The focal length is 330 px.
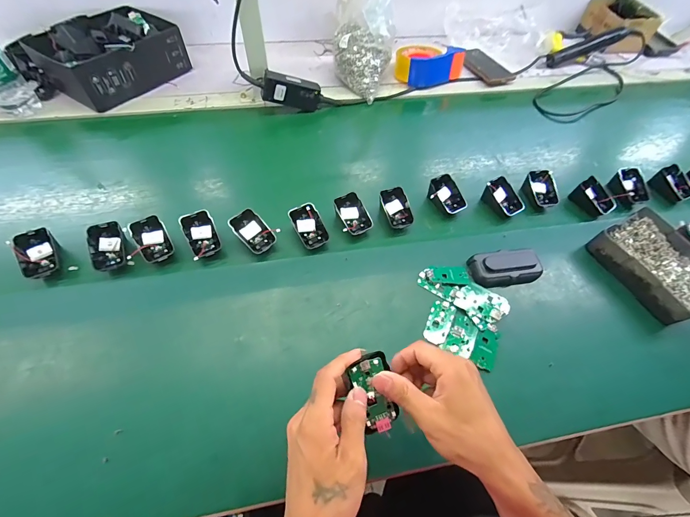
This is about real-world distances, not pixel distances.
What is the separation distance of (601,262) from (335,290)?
1.410 ft

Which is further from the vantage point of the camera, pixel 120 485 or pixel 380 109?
pixel 380 109

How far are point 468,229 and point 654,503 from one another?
67.8 cm

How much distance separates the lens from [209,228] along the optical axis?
19.92 inches

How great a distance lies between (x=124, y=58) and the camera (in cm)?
65.3

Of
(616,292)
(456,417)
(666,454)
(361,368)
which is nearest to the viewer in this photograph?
(456,417)

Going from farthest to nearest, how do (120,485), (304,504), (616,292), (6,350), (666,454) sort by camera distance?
1. (666,454)
2. (616,292)
3. (6,350)
4. (120,485)
5. (304,504)

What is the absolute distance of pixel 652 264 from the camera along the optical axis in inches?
20.15

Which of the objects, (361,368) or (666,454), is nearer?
(361,368)

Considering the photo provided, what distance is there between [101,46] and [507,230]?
2.937ft

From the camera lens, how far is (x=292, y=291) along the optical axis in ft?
1.552

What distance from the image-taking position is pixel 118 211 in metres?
0.545

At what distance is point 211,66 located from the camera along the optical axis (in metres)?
0.782

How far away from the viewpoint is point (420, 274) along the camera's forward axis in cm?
49.4

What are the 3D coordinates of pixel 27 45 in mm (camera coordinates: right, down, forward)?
(-627, -420, 646)

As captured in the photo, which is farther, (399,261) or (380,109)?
(380,109)

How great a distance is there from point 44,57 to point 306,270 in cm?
68.5

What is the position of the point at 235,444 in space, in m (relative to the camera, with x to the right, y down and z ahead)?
(-0.128, 0.216, 0.380)

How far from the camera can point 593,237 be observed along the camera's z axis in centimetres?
52.5

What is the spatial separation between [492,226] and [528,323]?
17.3 cm

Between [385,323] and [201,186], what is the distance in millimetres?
729

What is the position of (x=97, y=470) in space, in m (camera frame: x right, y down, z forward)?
(-0.270, 0.231, 0.356)

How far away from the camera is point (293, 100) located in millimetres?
676
